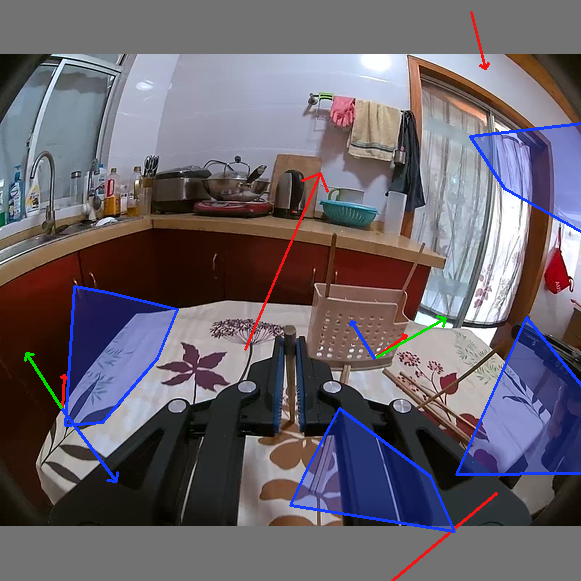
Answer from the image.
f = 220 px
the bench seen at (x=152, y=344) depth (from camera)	38.0 cm
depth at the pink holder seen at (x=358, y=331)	36.2 cm
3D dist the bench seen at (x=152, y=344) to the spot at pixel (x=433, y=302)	169.7 cm
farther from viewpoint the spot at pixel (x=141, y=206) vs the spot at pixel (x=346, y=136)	the spot at pixel (x=346, y=136)
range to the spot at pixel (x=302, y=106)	97.9 cm
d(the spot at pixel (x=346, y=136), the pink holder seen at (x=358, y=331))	114.6 cm
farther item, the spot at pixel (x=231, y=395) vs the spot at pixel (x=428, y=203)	the spot at pixel (x=428, y=203)
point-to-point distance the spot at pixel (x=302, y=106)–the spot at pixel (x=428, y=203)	100.4 cm
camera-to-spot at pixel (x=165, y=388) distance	29.1 cm
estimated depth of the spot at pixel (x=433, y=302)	141.6 cm
